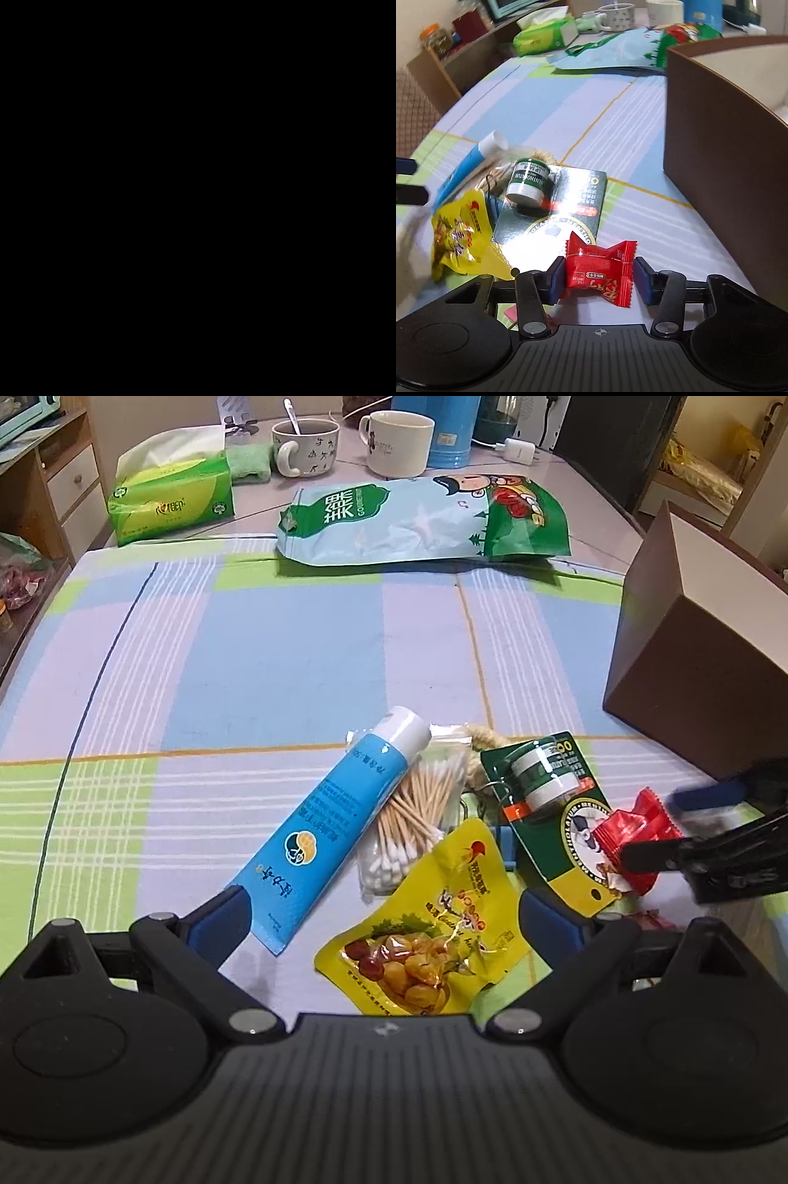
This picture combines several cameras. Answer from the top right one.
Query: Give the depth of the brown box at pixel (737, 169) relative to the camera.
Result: about 10 cm
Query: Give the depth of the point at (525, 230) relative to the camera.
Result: about 19 cm
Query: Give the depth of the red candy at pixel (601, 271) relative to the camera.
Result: about 14 cm
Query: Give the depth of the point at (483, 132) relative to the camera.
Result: about 31 cm
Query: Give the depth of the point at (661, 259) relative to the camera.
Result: about 16 cm
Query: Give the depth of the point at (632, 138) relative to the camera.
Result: about 23 cm
